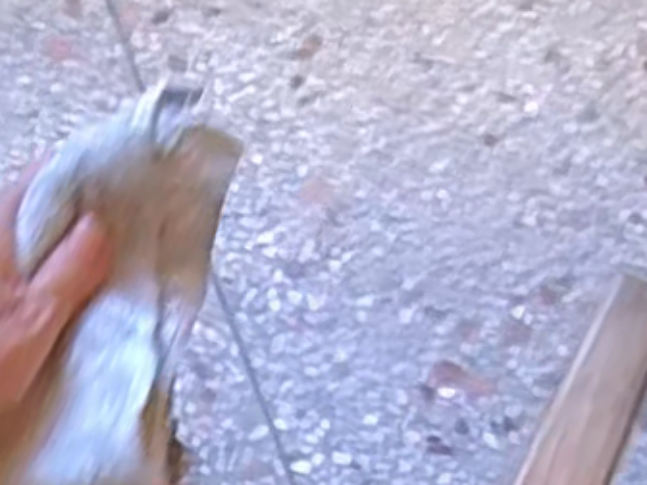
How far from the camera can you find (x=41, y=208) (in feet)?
1.417

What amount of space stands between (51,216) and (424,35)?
589mm

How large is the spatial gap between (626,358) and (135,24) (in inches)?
23.17

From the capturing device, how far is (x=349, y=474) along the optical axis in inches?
30.61

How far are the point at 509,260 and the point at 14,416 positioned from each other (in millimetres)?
524

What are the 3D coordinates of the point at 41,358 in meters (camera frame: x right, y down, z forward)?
(-0.095, 0.039, 0.411)

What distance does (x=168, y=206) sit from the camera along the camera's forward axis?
442 mm

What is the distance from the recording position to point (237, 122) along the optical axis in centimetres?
92.6

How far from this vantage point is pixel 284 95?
3.063 ft

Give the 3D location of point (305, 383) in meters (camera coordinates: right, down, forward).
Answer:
(-0.013, 0.091, 0.806)

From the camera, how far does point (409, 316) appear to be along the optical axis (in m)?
0.843

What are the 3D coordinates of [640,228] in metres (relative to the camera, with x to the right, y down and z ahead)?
(0.209, -0.008, 0.900)

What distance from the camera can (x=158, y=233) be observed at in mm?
443

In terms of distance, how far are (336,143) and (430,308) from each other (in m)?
0.146

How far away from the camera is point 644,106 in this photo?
95.8 centimetres

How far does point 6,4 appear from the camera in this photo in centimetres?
94.7
